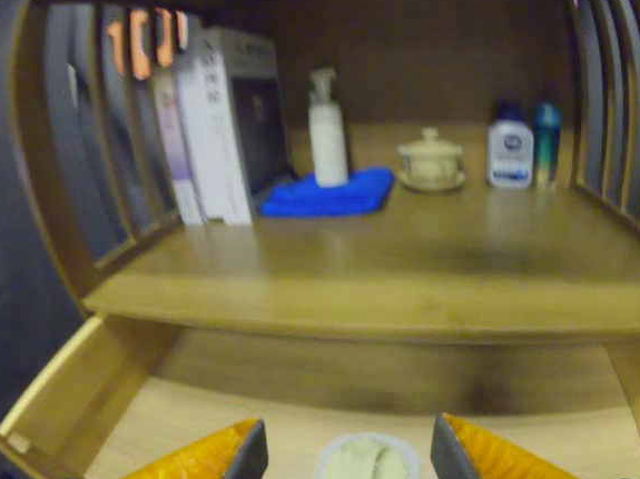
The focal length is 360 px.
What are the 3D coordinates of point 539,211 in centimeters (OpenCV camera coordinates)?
(24.2, -4.3, 34.7)

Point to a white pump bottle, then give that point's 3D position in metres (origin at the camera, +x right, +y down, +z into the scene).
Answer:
[326,138], at (0.006, -0.153, 0.454)

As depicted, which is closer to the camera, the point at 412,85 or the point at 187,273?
the point at 187,273

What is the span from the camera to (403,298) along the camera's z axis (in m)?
0.222

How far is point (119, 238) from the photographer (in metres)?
1.061

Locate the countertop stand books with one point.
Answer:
(215,128)

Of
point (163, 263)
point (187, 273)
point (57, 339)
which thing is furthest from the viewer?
point (57, 339)

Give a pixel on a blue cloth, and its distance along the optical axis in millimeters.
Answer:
[328,193], 398 millimeters

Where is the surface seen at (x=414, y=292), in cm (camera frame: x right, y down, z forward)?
(6.1, 3.9, 22.6)

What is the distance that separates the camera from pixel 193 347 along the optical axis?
15.18 inches

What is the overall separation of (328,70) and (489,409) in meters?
0.477

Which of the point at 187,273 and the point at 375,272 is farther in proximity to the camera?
the point at 187,273

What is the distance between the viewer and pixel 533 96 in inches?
15.44

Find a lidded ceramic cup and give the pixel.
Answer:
(432, 160)

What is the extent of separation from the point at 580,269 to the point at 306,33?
477 millimetres

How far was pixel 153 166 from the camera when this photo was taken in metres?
0.392

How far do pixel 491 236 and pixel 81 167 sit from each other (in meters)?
1.099

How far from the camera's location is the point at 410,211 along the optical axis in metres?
0.382

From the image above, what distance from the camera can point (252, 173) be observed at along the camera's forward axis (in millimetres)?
411

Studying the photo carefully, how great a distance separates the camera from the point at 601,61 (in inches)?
10.23

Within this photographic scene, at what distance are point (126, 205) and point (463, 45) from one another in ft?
1.556
